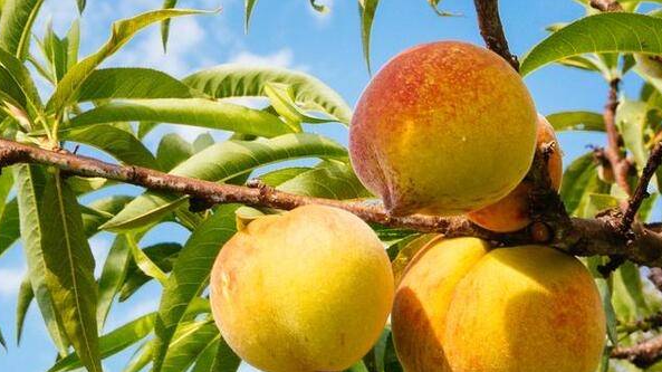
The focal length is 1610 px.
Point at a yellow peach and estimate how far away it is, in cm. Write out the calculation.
Location: (498, 332)
Opposite edges: (393, 307), (600, 359)
Apparent size = √((600 - 393)² + (359 - 307)²) = 213 px
Actual size ≈ 6.8 cm
Distance = focal length · actual size / apparent size = 1610 · 6.8 / 213 = 51.4 cm
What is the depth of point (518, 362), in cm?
50.9
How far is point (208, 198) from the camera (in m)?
0.554
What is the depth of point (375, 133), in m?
0.508
